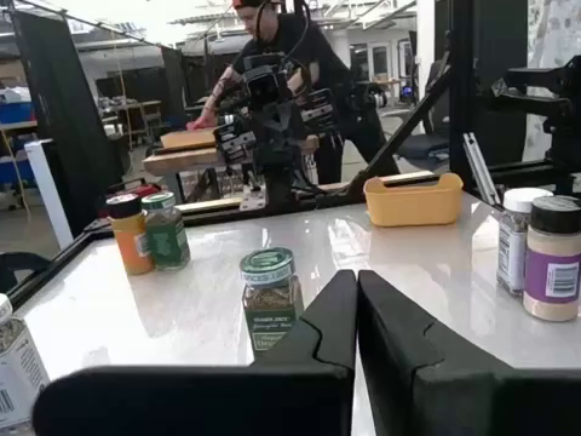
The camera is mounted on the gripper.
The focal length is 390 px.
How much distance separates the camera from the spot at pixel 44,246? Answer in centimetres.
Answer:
363.5 cm or so.
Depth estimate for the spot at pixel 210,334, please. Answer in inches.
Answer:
I'd say 16.6 in.
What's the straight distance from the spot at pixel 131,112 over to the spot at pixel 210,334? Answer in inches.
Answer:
Close to 160.2 in.
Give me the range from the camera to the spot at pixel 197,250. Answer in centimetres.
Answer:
Looks like 65.3 cm.
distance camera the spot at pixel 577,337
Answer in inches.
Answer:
Maybe 12.8 in.
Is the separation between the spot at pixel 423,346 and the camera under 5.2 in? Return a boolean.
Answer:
true
